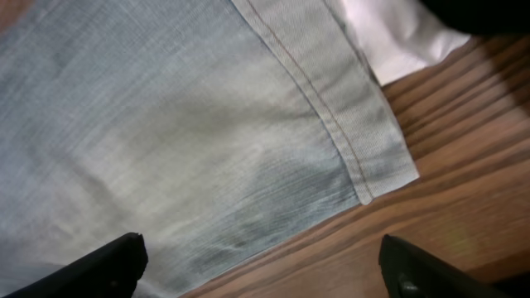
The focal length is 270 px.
Prompt: Teleop check: in the wrist view, should I jog up or down to line up with the denim at pixel <199, 128>, and how far? In cm, please.
Response: Up 1.1 cm

Prompt: Distance from the jaw tips to the denim at pixel <199, 128> along the approach axis?
[a] 18.7 cm
[b] 9.0 cm
[c] 4.3 cm
Response: b

Prompt: Give the lateral move that would center the gripper on the denim at pixel <199, 128>.
[a] left 4.1 cm
[b] right 4.1 cm
Response: a

